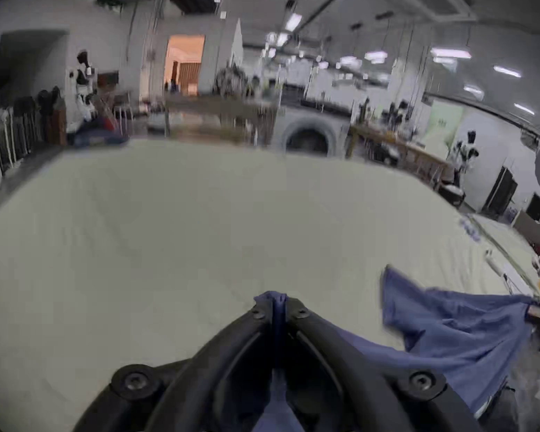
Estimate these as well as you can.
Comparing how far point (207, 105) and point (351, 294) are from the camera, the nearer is point (351, 294).
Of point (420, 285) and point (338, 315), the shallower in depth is point (338, 315).
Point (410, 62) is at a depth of 406 centimeters.
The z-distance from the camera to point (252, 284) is 31 centimeters.
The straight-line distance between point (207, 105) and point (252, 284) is 138 centimeters.
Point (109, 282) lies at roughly 24 centimeters from the camera.
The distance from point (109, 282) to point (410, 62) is 803 centimeters.
